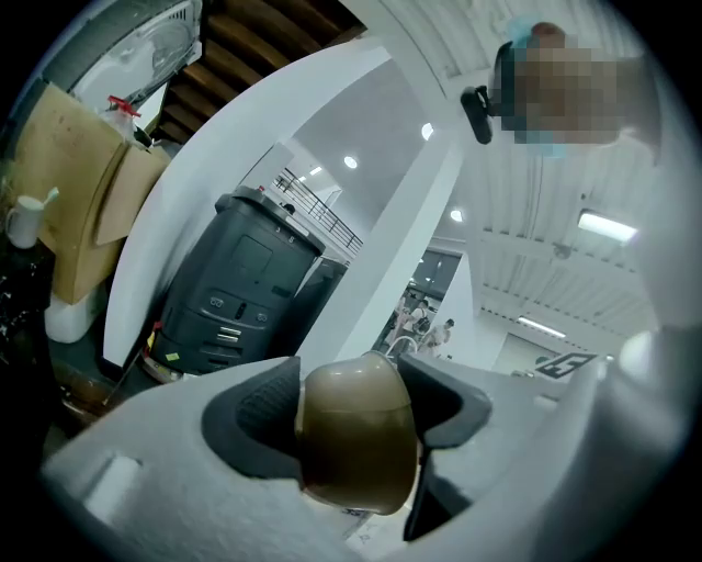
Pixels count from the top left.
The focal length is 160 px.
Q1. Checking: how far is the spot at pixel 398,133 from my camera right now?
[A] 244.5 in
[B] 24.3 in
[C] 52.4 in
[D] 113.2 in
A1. [D]

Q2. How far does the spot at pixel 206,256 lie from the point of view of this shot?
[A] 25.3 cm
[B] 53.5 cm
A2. [B]

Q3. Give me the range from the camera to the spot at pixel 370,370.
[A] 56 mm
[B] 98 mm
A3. [B]

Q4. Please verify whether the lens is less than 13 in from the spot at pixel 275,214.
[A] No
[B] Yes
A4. [A]

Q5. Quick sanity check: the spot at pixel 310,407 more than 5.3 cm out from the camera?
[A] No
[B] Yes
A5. [B]

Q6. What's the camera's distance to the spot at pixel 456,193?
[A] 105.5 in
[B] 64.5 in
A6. [B]

